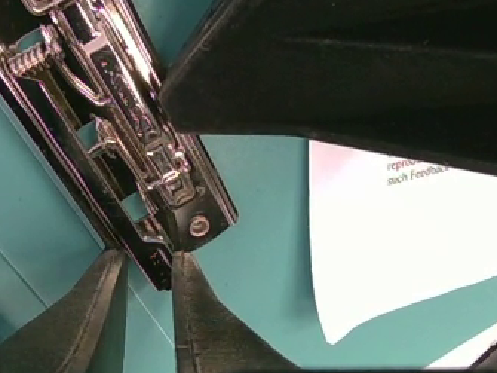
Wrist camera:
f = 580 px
Operator: left or right to line up w/ the silver clip located at 73,67?
Robot: Left.
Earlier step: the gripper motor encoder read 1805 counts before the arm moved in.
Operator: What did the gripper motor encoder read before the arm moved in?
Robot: It read 1805 counts.
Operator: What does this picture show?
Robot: It shows a close view of a shiny metal mechanism on a teal surface near dark gripper fingers, with printed white paper to the right.
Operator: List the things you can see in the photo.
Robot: Shiny metal mechanism, dark gripper fingers, white paper, teal surface
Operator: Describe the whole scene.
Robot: A shiny metal mechanism with a spring lies at an angle on a teal surface, with the tips of dark gripper fingers close to its lower end. A large black shape blocks much of the upper right. Beneath it is a white sheet with a few words of reddish print, and another bit of white shows in the lower right corner.
Operator: How far does the hand need to go straight ahead to be even with the silver clip located at 73,67, in centimeters?
Robot: Around 1.6 cm.
